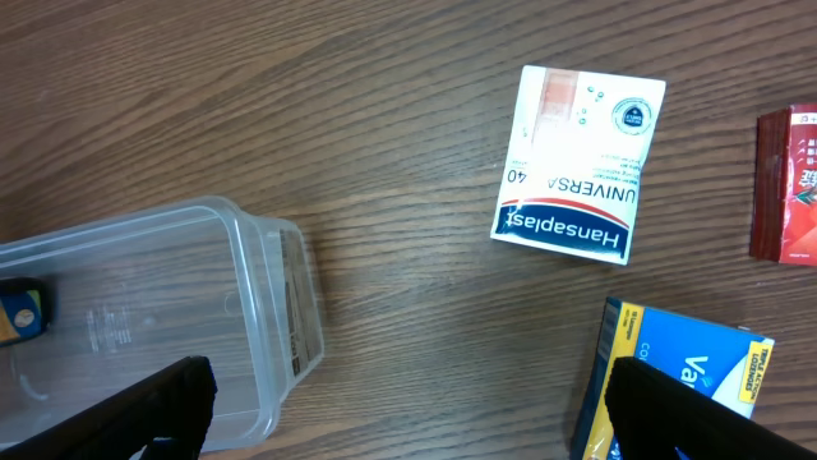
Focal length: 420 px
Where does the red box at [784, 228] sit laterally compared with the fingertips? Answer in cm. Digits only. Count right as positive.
20.9

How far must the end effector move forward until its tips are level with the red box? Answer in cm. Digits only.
13.6

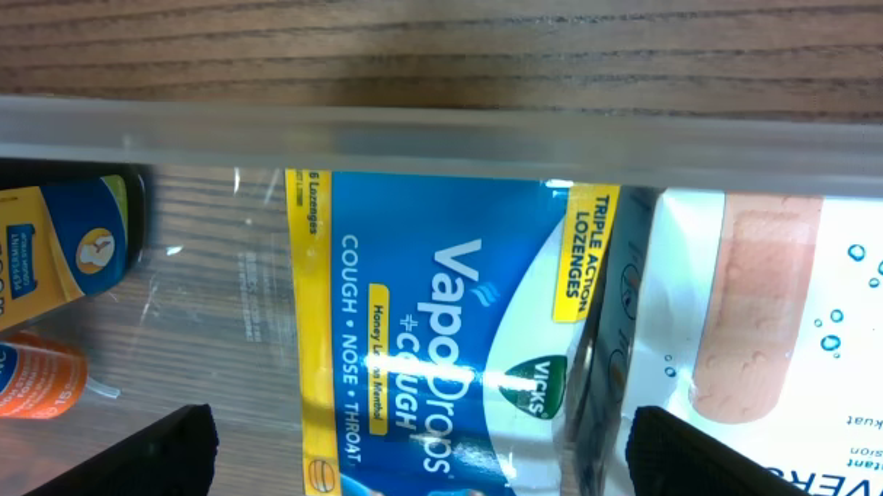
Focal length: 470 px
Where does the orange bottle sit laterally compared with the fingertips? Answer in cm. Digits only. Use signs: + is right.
-12.9

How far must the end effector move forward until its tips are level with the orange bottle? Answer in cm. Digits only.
5.0

